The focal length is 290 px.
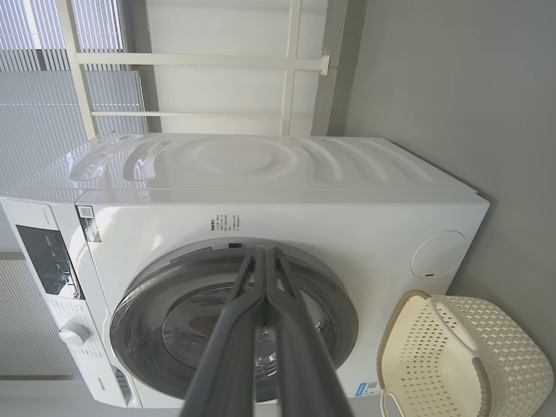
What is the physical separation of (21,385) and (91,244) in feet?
7.924

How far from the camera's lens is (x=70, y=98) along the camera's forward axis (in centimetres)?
109.4

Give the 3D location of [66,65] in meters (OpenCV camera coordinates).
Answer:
(-0.840, -0.571, 1.039)

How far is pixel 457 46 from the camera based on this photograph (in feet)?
1.864

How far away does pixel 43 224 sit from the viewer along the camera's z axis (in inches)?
15.88

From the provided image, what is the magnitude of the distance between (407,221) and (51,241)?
574mm

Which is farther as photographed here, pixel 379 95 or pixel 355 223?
pixel 379 95

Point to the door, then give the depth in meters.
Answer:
(147, 324), 0.476 meters

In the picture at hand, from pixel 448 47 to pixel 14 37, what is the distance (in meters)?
1.455

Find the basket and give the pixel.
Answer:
(465, 359)

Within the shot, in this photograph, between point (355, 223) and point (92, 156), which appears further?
point (92, 156)

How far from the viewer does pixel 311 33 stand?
44.60 inches

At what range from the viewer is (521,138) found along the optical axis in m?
0.448

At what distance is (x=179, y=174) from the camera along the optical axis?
505mm

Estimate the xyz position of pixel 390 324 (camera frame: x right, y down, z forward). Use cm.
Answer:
(21.9, 22.8, 57.2)

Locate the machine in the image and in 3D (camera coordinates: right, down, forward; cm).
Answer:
[291, 208], at (2.0, 0.0, 43.8)

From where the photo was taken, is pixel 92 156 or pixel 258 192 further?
pixel 92 156

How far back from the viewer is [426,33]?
65.2cm

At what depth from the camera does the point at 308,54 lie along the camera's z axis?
1.169 meters

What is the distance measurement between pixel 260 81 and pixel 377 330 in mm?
957
